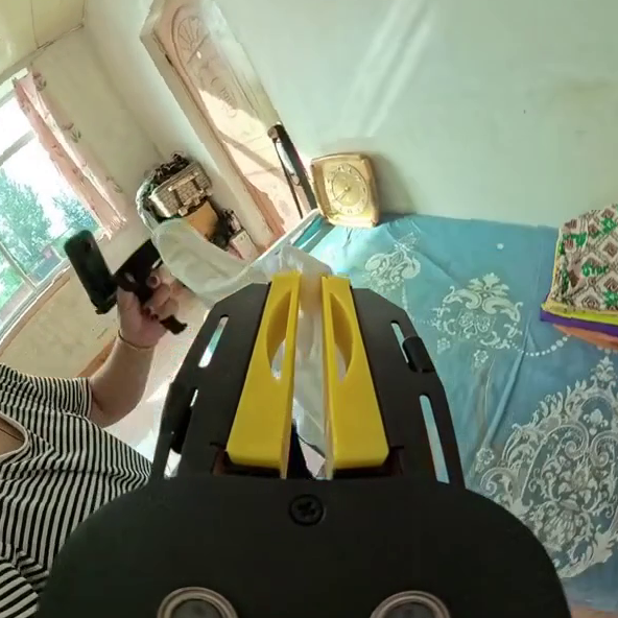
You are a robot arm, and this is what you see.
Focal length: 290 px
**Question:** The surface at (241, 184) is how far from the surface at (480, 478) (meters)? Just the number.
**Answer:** 2.50

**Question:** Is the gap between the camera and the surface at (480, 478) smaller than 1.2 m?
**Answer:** yes

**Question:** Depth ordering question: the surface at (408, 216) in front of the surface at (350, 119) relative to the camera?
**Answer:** no

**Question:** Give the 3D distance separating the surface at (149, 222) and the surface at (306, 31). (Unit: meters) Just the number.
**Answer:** 2.15

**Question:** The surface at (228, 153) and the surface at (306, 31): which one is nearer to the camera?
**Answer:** surface at (306, 31)

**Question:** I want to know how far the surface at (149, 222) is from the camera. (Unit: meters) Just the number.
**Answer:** 2.38

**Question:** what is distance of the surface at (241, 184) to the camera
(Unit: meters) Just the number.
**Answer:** 2.32

